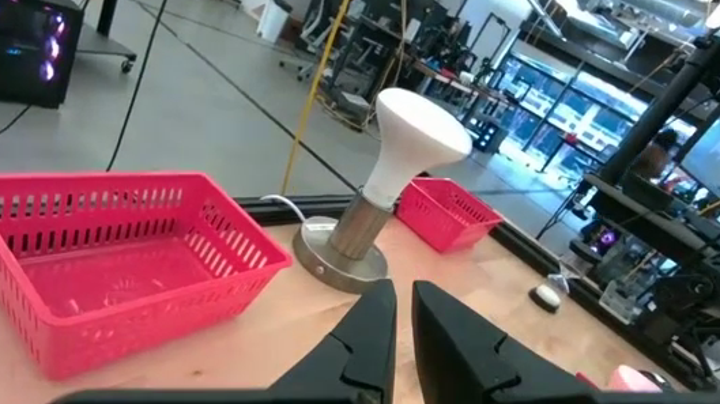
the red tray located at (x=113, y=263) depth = 29 cm
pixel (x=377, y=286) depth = 10 cm
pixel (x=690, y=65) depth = 105 cm
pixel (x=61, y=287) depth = 26 cm
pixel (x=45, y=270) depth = 26 cm
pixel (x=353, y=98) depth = 468 cm
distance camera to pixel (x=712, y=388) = 60 cm
